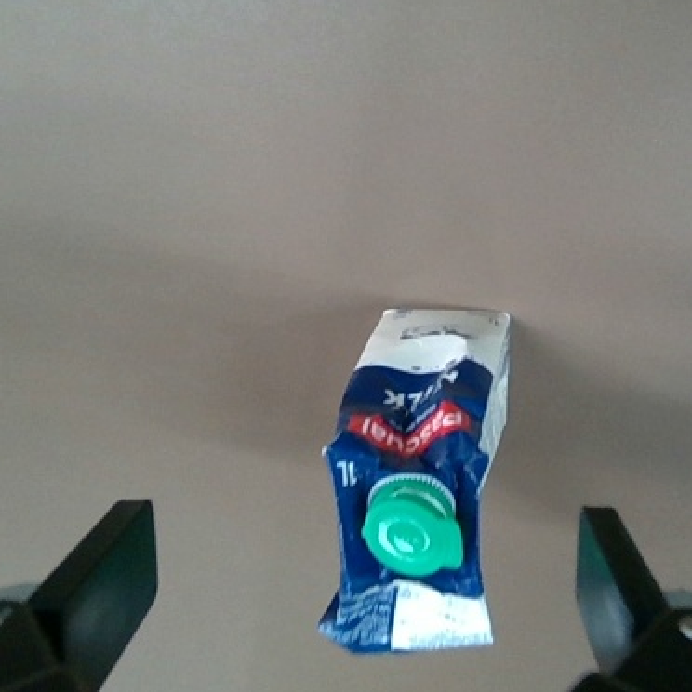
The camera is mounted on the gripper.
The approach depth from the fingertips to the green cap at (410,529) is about 3 inches.
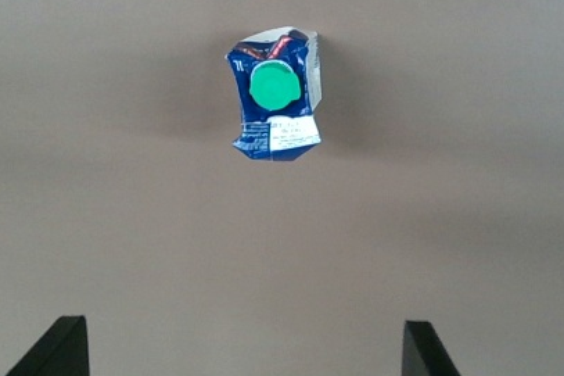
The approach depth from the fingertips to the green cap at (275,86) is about 8 inches.
